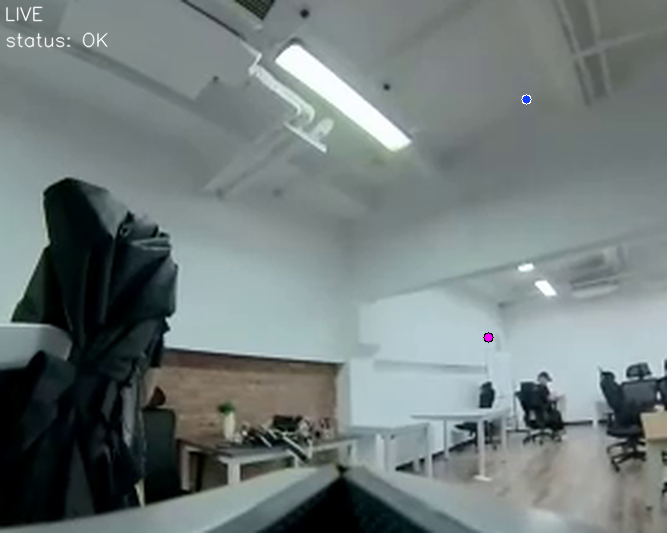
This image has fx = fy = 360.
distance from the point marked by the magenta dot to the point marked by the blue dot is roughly 14.5 feet
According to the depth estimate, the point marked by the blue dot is 9.5 feet from the camera.
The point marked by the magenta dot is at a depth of 20.1 feet.
